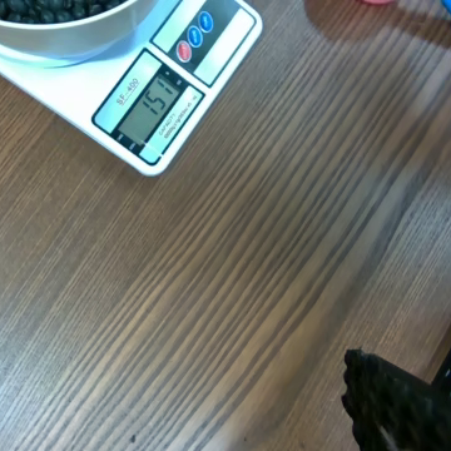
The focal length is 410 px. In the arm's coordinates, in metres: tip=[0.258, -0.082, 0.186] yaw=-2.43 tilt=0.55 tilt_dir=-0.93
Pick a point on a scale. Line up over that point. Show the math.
Scale: at (134, 93)
Where the gripper would land: (151, 300)
Offset right in the picture ~ -0.014 m
Offset up in the picture ~ 0.145 m
Picture right, in the arm's axes = (cos(yaw), sin(yaw)) = (cos(-2.43), sin(-2.43)) = (-0.757, -0.653)
Picture up, in the arm's axes = (-sin(yaw), cos(yaw)) = (0.653, -0.757)
Move = offset right * picture right + offset up * picture up = -0.014 * (-0.757, -0.653) + 0.145 * (0.653, -0.757) = (0.105, -0.101) m
New position = tip + move = (0.258, -0.082) + (0.105, -0.101) = (0.363, -0.183) m
Length of the move = sqrt(0.105**2 + (-0.101)**2) = 0.146 m
Lined up before moving (within 0.02 m)? 0.146 >= 0.02, so no
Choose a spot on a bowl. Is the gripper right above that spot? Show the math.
Bowl: at (68, 39)
Where the gripper would land: (151, 300)
Offset right in the picture ~ -0.046 m
Offset up in the picture ~ 0.141 m
Picture right, in the arm's axes = (cos(yaw), sin(yaw)) = (cos(-2.43), sin(-2.43)) = (-0.757, -0.653)
Picture up, in the arm's axes = (-sin(yaw), cos(yaw)) = (0.653, -0.757)
Move = offset right * picture right + offset up * picture up = -0.046 * (-0.757, -0.653) + 0.141 * (0.653, -0.757) = (0.127, -0.077) m
New position = tip + move = (0.258, -0.082) + (0.127, -0.077) = (0.385, -0.159) m
Length of the move = sqrt(0.127**2 + (-0.077)**2) = 0.149 m
Lined up (within 0.02 m)? 0.149 >= 0.02, so no
